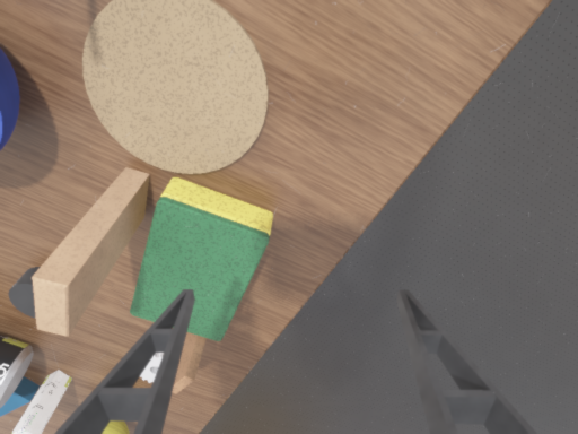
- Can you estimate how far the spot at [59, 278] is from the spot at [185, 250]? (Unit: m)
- 0.08 metres
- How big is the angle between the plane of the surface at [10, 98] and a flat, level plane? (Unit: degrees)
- 75°
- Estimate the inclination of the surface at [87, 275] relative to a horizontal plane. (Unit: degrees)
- 90°
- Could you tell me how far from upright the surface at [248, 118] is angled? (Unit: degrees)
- 90°
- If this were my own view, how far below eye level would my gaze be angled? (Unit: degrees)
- 56°
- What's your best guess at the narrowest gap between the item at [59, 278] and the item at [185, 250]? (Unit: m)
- 0.01 metres
